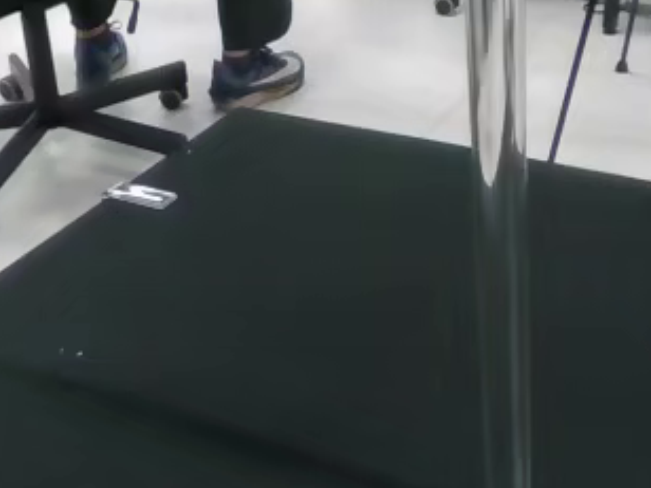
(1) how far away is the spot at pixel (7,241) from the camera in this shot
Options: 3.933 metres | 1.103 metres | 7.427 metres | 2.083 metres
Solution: 2.083 metres
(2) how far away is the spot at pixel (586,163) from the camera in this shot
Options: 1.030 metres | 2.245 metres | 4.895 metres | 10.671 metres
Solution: 2.245 metres
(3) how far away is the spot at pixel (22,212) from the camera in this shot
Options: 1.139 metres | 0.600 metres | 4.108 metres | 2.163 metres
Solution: 2.163 metres
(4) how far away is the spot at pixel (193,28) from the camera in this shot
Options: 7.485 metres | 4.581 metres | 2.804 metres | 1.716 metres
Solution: 2.804 metres
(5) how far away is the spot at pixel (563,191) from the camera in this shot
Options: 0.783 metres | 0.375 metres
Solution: 0.783 metres
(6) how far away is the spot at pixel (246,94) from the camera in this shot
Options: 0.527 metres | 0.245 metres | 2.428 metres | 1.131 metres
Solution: 2.428 metres
